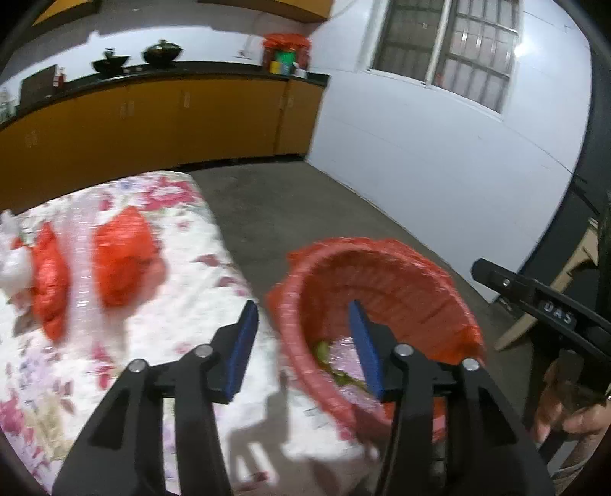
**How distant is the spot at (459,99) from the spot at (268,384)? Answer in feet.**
Around 5.2 ft.

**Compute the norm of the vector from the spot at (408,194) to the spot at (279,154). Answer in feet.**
Around 3.7 ft.

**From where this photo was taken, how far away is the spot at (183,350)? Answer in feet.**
Around 0.5 ft.

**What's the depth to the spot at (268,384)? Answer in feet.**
Around 0.5 ft.

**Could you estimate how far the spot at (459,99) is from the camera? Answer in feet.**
Around 3.1 ft.

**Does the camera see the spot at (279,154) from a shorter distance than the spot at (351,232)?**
No.

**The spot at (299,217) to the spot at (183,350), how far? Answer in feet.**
Around 3.9 ft.

